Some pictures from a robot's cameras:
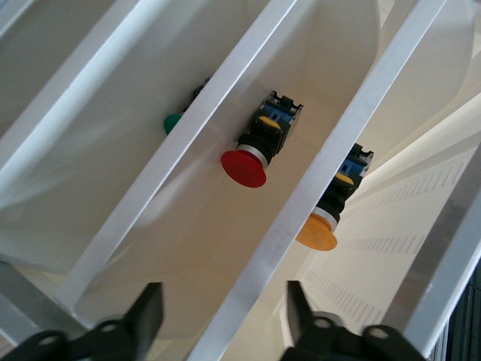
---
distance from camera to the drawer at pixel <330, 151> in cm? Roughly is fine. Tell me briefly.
13 cm or so.

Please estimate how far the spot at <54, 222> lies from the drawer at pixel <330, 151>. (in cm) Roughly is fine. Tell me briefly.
Roughly 19 cm.

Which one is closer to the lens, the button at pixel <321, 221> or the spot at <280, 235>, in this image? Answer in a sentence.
The spot at <280, 235> is nearer.

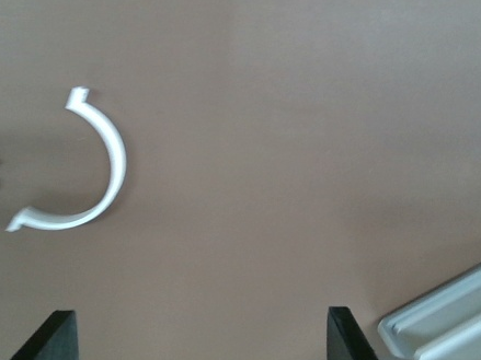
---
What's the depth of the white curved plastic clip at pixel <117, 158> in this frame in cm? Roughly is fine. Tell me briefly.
Around 52 cm.

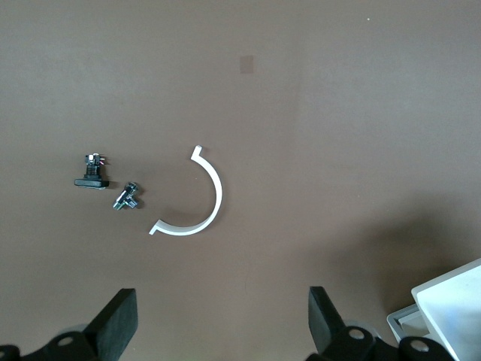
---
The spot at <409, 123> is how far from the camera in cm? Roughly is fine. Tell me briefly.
52 cm from the camera.

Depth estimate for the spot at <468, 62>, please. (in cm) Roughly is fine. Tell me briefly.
49 cm, roughly.

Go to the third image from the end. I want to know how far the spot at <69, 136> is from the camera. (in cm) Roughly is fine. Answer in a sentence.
I'd say 17 cm.

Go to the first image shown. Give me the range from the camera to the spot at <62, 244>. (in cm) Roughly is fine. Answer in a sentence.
It's about 20 cm away.

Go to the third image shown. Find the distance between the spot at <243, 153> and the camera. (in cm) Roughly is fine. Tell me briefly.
Roughly 54 cm from the viewpoint.

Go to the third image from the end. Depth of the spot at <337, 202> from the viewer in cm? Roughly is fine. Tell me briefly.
22 cm or so.

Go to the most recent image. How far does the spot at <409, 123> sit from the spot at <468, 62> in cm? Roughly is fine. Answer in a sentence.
My estimate is 13 cm.

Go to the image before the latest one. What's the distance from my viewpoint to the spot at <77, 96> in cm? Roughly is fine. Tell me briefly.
Roughly 49 cm from the viewpoint.

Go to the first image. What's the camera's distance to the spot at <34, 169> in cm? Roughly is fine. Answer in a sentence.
The camera is 16 cm from the spot at <34, 169>.

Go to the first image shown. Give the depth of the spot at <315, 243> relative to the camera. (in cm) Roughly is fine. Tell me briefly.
Roughly 22 cm from the viewpoint.

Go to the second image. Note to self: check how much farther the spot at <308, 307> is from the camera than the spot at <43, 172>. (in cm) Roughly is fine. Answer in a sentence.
I'd say 9 cm.

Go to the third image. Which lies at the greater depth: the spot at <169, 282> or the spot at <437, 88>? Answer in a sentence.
The spot at <169, 282> lies farther out.

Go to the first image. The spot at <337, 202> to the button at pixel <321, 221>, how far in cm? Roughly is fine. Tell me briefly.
Estimated: 2 cm.

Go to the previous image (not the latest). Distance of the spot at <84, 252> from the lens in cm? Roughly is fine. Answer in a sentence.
The spot at <84, 252> sits about 55 cm away.

